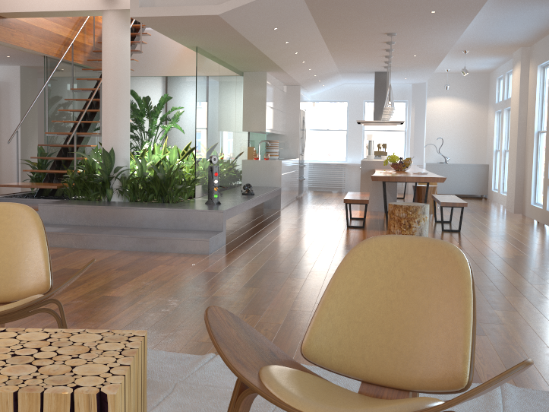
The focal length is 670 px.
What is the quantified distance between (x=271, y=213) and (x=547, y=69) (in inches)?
185

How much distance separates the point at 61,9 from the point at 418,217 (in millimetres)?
4755

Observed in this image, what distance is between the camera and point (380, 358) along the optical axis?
2212 millimetres

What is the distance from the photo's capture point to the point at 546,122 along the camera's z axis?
10.4 meters

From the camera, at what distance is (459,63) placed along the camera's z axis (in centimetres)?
1328

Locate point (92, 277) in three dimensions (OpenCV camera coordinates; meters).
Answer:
(-1.42, 0.56, 5.17)

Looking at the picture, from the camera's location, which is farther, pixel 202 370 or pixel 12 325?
pixel 12 325

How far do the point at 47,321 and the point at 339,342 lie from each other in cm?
223

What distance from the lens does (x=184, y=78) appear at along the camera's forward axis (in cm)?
1199

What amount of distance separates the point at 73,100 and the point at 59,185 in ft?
7.37

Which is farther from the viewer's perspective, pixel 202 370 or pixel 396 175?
pixel 396 175

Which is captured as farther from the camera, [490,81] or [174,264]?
[490,81]

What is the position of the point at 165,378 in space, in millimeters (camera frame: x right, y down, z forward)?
(-478, 759, 2947)

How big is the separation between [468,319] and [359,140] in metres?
14.1

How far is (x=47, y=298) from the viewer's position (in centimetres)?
284

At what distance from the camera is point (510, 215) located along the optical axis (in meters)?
11.0

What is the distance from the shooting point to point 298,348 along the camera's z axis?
351 centimetres

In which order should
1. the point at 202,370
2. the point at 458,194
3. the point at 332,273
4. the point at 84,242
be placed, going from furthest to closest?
the point at 458,194 → the point at 84,242 → the point at 332,273 → the point at 202,370

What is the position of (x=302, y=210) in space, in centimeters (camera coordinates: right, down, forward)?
(45, 8, 1105)

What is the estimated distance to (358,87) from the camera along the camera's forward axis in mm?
15923

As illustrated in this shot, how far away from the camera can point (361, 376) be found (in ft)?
7.26

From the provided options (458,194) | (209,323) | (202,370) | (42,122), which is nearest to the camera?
(209,323)

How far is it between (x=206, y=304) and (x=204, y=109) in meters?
4.77
